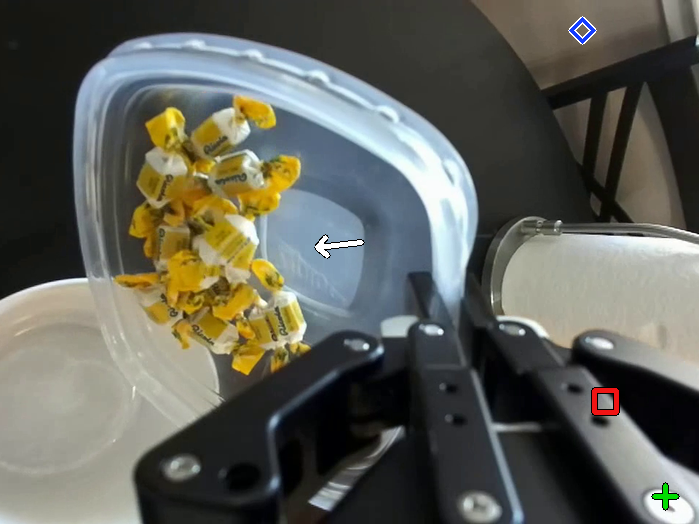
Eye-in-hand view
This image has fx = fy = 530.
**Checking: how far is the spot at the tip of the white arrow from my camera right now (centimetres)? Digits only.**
21.8

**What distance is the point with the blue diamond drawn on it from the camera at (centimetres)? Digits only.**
72.1

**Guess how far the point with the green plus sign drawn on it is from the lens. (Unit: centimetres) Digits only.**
7.0

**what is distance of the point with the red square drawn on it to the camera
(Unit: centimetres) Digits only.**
9.4

